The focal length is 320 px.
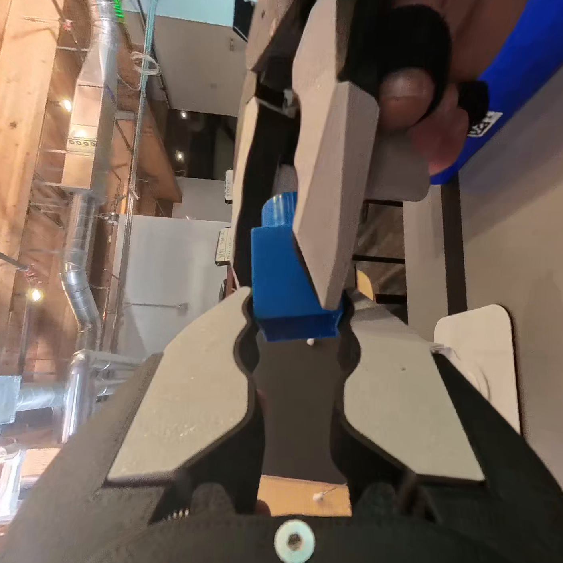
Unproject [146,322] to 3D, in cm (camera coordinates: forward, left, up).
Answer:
(460.6, 188.0, -64.1)

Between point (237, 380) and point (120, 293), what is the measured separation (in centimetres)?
491.6

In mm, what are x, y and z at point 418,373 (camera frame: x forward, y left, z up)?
(81, -36, -25)

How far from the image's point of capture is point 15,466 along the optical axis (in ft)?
6.886

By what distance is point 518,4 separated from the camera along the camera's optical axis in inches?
6.03

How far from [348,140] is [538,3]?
0.336 metres

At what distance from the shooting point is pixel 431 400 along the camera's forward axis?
0.073m

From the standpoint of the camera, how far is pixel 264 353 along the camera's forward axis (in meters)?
0.518

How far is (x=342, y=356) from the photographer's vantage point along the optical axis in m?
0.103

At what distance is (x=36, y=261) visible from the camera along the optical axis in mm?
3793

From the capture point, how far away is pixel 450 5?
137 mm

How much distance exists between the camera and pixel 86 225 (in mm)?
3303

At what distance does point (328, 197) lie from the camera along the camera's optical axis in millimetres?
100

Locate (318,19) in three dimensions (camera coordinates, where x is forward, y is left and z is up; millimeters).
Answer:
(117, -13, 84)
